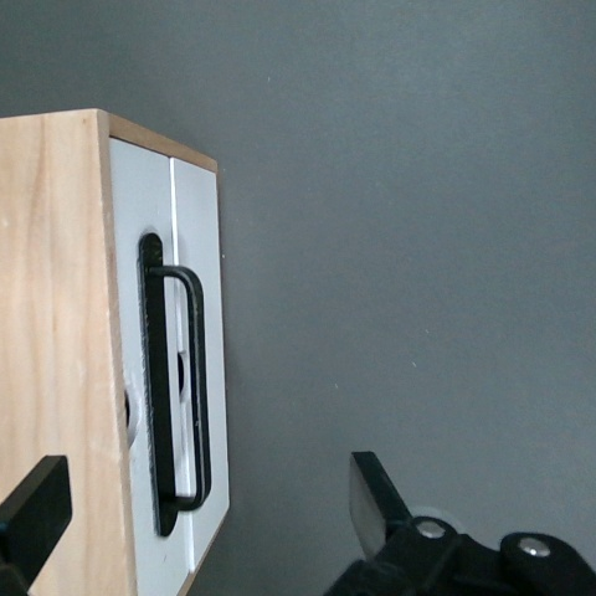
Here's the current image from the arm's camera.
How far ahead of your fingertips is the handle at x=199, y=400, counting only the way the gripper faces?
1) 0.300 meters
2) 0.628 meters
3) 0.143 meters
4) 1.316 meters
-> 3
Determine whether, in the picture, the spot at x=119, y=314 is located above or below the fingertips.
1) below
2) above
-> 2
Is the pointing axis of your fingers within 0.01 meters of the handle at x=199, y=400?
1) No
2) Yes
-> 1
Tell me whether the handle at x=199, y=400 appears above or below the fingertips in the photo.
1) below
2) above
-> 2
